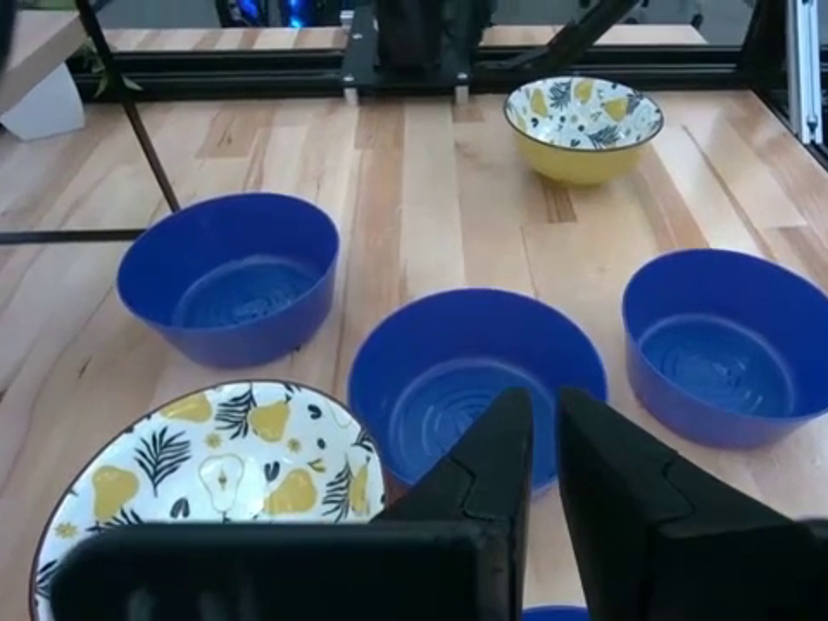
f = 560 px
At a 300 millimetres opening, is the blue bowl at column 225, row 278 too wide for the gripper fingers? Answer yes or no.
No
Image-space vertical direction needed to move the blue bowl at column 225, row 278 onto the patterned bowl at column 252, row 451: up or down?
Down
